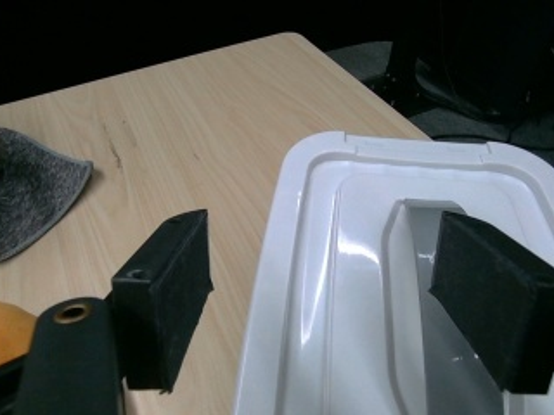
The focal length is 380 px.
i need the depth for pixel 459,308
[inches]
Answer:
~3.6 inches.
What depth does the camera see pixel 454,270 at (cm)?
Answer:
~9.4 centimeters.
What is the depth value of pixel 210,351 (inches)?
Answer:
~11.3 inches.
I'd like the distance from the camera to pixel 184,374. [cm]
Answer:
~27.8 centimeters.
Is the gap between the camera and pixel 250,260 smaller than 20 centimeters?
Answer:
No.
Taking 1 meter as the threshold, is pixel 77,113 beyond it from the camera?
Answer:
No.
